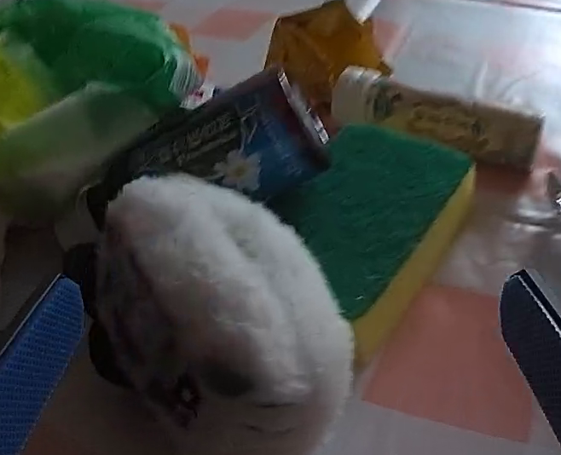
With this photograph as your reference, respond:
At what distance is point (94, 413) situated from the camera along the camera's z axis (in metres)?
0.168

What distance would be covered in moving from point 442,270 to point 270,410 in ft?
0.361

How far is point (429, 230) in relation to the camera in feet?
0.582

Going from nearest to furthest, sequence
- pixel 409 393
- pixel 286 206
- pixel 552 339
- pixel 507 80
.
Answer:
pixel 552 339, pixel 409 393, pixel 286 206, pixel 507 80

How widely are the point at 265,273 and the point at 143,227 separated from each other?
1.41 inches

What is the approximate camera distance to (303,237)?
0.180 meters

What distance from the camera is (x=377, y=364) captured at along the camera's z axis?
0.568ft

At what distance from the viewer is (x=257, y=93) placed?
6.79 inches

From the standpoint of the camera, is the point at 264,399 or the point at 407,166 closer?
the point at 264,399

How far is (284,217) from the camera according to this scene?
7.38 inches

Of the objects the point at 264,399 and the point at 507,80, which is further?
the point at 507,80

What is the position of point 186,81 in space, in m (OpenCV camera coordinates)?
(-0.039, -0.059, 0.205)

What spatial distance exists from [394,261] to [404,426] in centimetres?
5.4

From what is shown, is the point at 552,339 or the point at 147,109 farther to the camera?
the point at 147,109

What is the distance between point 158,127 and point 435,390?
13.6 centimetres

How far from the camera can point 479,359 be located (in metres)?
0.167

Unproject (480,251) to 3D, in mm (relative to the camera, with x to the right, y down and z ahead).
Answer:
(80, 12, 201)

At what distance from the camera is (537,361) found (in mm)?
91

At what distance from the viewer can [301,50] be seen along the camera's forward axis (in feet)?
0.865

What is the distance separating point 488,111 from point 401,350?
0.383ft

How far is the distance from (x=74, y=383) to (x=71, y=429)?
19 mm

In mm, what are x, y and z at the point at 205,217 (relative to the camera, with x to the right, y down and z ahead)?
(-19, -2, 133)

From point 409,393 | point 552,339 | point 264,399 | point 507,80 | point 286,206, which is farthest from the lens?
point 507,80
